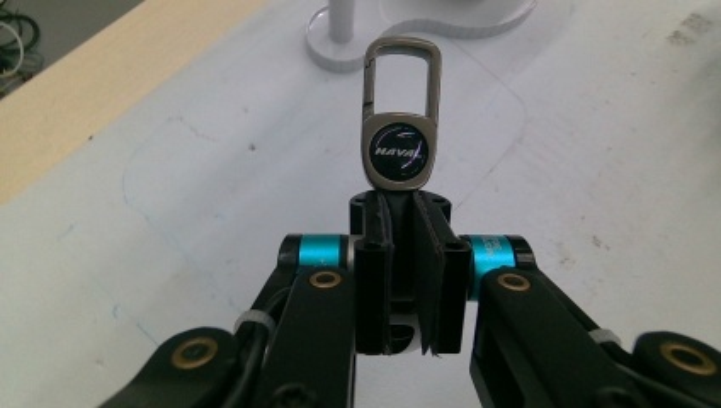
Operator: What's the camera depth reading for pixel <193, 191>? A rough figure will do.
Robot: 274 mm
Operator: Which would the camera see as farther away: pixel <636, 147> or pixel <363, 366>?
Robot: pixel <636, 147>
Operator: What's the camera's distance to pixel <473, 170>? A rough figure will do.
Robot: 301 mm
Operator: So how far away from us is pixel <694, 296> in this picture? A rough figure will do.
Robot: 289 mm
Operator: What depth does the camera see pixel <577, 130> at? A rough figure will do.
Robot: 325 mm
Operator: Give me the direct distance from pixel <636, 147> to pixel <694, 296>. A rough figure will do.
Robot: 131 mm
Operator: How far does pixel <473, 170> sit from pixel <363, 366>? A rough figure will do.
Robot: 173 mm
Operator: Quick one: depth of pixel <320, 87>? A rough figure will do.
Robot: 308 mm
